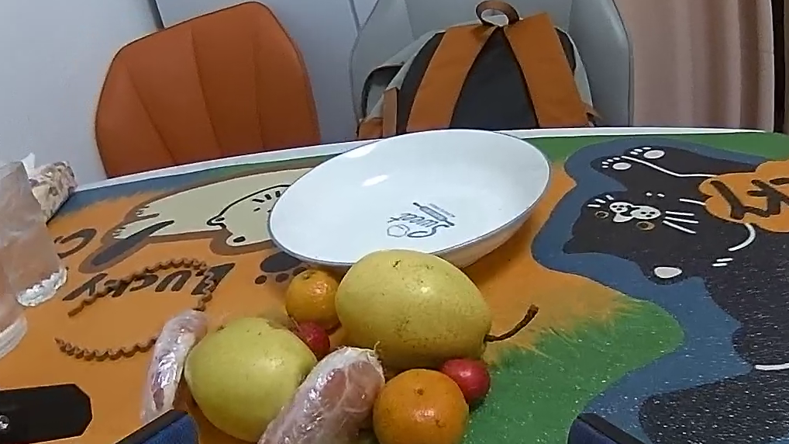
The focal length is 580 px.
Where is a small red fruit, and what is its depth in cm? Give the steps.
Position in the image: (469, 375)
Endpoints: (455, 358), (485, 394)
Size in pixels = sqrt((485 - 455)**2 + (394 - 358)**2) = 47 px
Real size ~ 2.3 cm
Depth = focal length * real size / size in pixels = 580 * 2.3 / 47 = 28.4 cm
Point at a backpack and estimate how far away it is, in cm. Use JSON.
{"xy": [486, 74], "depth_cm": 79.6}
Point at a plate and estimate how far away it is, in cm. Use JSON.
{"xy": [451, 192], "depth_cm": 46.3}
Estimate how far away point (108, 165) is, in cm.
114.8
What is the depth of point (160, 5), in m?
1.213
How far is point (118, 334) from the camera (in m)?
0.414
